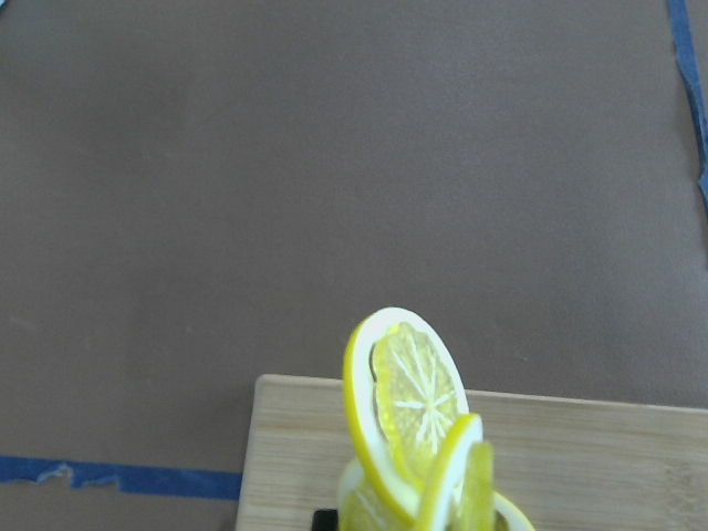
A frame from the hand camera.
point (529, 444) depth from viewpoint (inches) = 7
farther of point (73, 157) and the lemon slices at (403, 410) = point (73, 157)
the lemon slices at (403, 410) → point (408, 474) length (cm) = 2
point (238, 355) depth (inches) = 8
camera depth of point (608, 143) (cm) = 24
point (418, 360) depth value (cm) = 17
